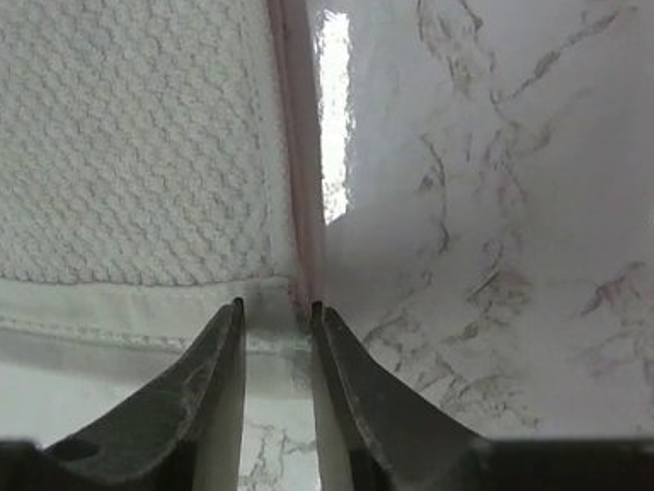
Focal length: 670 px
* **farther from viewpoint the surface at (389, 355) vs the surface at (57, 278):** The surface at (57, 278)
* **farther from viewpoint the surface at (29, 312) vs the surface at (130, 45):** The surface at (29, 312)
* **the surface at (392, 213) distance to camera:** 0.141 m
* **distance camera to the surface at (259, 234):** 0.153 m
